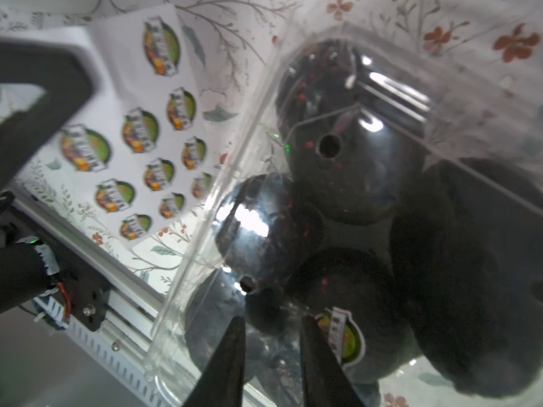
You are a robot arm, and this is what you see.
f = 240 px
> fingers to the round sticker located at (x=343, y=339) how far
(in centimeters) No need to be exact.
3 cm.
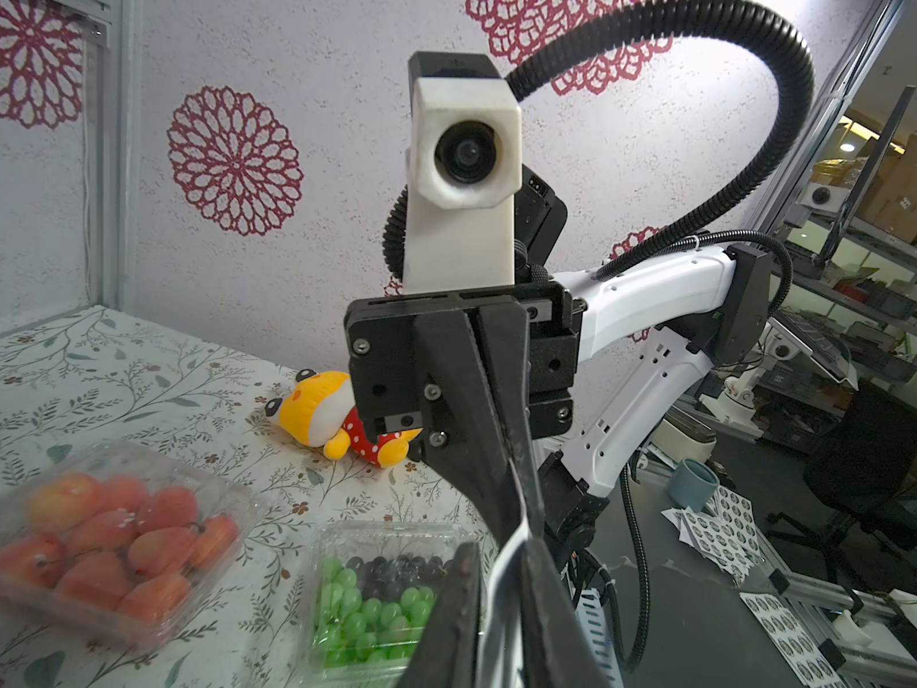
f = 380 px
> fingers to the green-and-black grape box located at (x=367, y=601) how far
(in centimeters) No need to be exact.
34 cm.
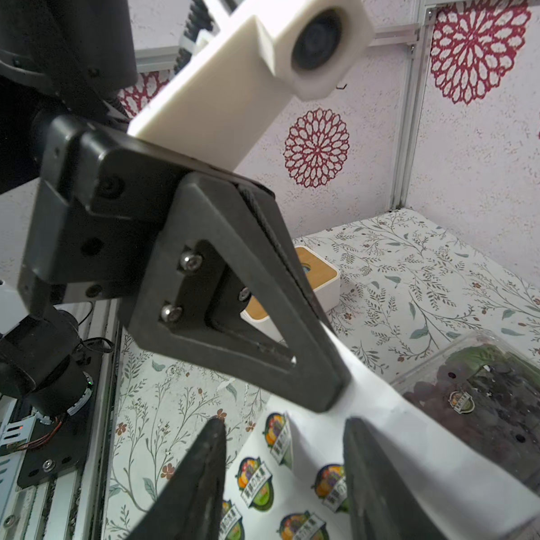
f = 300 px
> fingers to the sticker sheet located at (x=417, y=434) how far
(in centimeters) No need to be exact.
4 cm.
